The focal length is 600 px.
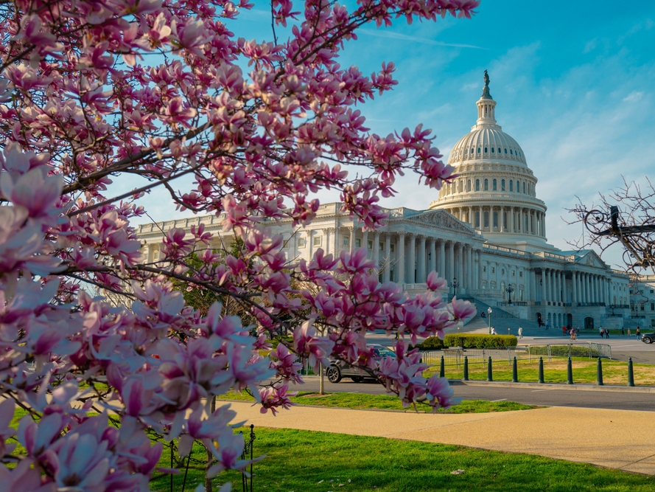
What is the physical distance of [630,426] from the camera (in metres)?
11.3

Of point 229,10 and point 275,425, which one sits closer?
point 229,10

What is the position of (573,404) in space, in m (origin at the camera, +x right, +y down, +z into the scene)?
(6.52, 4.19, 15.72)

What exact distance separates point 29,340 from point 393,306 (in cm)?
195

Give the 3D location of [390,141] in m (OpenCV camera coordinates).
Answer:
(0.46, -0.75, 4.30)

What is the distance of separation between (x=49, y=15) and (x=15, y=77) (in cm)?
89

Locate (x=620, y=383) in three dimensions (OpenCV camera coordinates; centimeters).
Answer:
(1035, 484, 2095)

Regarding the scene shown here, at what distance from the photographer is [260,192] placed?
5.01m

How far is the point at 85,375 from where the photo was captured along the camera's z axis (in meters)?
2.40

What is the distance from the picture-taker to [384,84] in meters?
5.34

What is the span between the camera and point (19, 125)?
455cm

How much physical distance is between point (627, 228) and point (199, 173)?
566cm

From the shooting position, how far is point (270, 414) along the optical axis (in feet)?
49.5

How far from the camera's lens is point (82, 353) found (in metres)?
2.65

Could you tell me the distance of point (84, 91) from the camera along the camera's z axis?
4215 mm

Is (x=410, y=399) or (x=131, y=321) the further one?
(x=410, y=399)

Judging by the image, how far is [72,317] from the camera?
103 inches

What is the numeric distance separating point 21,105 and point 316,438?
25.5 ft

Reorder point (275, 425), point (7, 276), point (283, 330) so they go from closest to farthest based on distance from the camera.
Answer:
point (7, 276) → point (283, 330) → point (275, 425)

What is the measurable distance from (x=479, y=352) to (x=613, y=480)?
106 ft

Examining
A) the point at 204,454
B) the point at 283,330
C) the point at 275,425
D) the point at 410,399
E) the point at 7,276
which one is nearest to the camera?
the point at 7,276

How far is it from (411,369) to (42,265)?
2.10 metres

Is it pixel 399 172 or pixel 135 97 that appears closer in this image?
pixel 399 172
